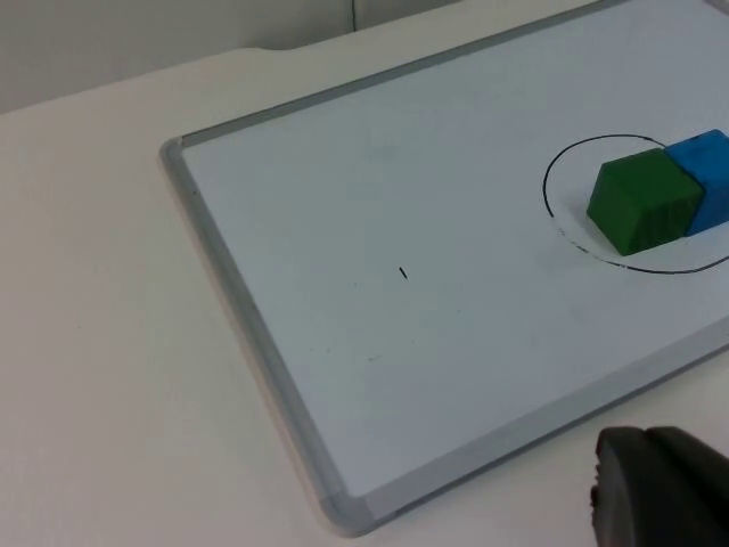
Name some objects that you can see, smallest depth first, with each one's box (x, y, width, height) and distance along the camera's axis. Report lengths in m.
1. green cube: [588, 148, 116, 107]; 0.476 m
2. whiteboard: [163, 0, 566, 533]; 0.517 m

